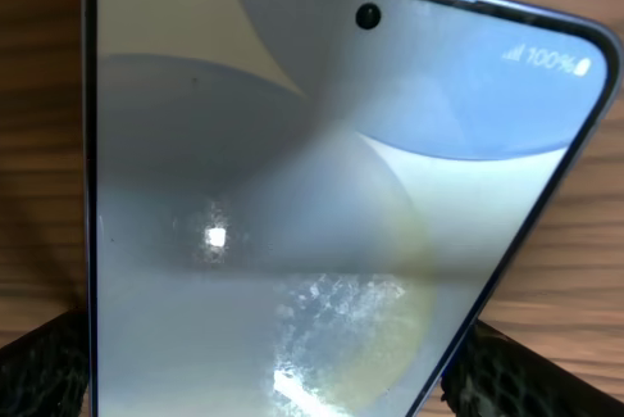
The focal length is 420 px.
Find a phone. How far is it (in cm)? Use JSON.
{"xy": [345, 109], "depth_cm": 6.5}
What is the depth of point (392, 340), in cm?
8.7
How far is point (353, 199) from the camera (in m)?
0.072
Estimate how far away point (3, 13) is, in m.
0.063
